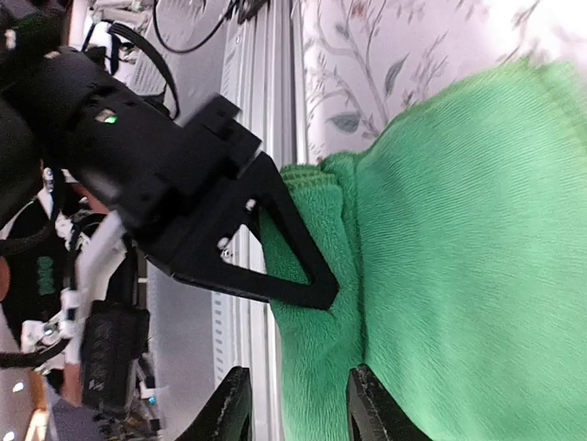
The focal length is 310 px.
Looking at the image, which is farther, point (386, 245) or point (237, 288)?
point (386, 245)

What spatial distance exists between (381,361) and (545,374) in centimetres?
8.5

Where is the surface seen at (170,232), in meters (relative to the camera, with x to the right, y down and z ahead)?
(-0.047, 0.006, 0.112)

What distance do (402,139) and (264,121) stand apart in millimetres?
170

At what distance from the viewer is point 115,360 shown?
10.6 cm

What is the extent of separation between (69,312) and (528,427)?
0.644 ft

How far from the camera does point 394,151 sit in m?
0.156

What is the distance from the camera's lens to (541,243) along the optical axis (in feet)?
0.314

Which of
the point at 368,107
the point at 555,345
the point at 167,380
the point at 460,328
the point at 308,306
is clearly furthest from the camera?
the point at 167,380

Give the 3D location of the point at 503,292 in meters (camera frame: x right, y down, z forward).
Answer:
(0.085, 0.030, 0.106)

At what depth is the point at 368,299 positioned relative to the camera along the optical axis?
0.531 ft

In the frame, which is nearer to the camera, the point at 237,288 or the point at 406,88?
the point at 237,288

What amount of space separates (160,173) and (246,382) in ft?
0.251

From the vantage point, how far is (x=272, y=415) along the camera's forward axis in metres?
0.234

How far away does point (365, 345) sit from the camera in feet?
0.520

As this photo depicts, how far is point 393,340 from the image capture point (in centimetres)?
14.6

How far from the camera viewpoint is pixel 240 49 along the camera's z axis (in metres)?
0.363

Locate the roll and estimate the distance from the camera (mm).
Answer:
(316, 367), 136 mm
